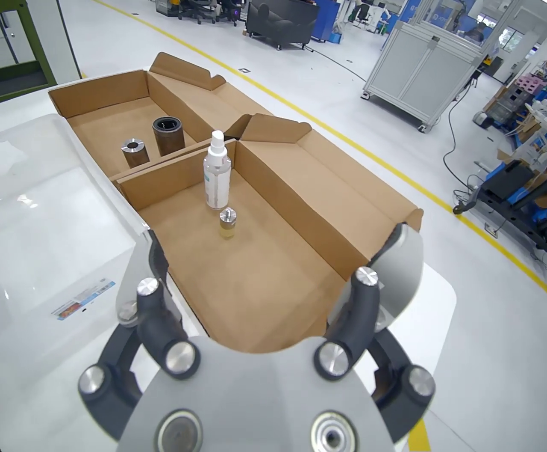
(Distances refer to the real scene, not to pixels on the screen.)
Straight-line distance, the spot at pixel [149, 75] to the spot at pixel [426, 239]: 167.3 cm.
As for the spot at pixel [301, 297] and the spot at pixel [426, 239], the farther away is the spot at pixel [426, 239].
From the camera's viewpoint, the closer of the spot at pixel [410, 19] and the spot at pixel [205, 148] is the spot at pixel [205, 148].
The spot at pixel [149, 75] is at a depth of 47.7 cm.
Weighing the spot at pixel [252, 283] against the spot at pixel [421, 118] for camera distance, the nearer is the spot at pixel [252, 283].
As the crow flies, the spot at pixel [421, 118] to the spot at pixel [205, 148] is 309.0 cm.
